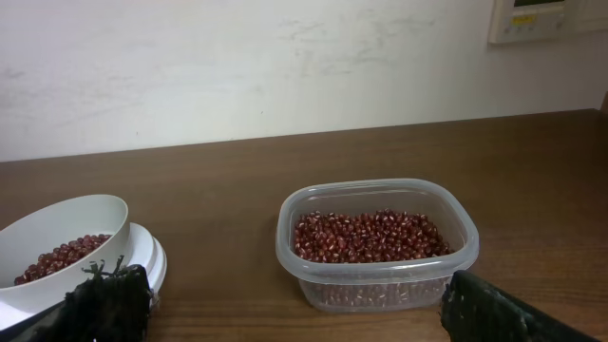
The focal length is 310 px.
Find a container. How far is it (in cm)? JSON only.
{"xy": [397, 285], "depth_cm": 23.4}
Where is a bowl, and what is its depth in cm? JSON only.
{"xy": [93, 214], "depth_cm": 32.5}
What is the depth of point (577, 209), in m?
0.358
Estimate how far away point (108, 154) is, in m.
0.634
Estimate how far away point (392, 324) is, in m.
0.258
